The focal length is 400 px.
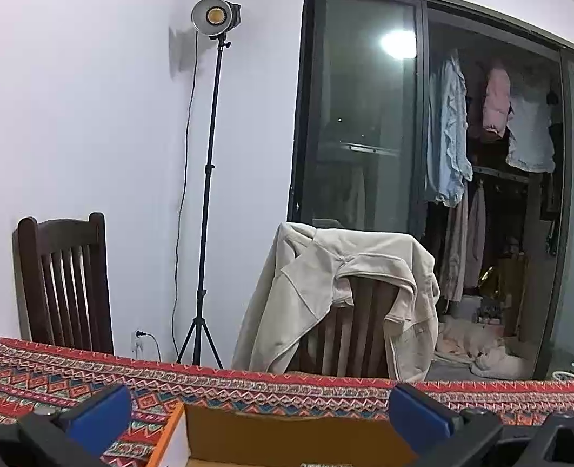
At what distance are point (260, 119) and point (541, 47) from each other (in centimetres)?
198.1

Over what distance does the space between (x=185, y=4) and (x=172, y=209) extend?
104.5cm

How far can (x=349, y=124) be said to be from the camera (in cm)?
205.2

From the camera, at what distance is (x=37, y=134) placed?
0.761m

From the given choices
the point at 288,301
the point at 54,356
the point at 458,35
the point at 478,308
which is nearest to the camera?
the point at 54,356

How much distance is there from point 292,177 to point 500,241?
2.593m

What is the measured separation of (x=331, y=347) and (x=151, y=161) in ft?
3.152

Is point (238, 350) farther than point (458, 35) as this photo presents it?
No

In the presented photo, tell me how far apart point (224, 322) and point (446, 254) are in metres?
2.079

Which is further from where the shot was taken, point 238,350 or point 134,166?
point 134,166

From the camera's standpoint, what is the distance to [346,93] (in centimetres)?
203.1

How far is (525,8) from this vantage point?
192.1 cm

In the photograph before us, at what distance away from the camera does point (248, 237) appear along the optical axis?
6.049 feet

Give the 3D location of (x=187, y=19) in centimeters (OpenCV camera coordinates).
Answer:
(-46.0, -106.0, 173.5)

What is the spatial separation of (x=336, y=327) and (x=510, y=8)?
87.23 inches

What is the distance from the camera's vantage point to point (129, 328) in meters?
1.346

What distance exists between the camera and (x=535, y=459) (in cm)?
6.2

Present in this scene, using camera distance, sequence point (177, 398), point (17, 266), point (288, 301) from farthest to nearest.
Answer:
point (288, 301), point (17, 266), point (177, 398)

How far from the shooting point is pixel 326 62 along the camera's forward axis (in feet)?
6.552

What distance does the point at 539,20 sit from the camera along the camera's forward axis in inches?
76.00

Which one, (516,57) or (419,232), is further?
(516,57)

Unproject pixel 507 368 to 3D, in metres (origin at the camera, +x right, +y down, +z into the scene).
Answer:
(1.561, 0.884, 2.404)

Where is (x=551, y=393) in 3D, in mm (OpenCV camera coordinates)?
(509, 279, 601)
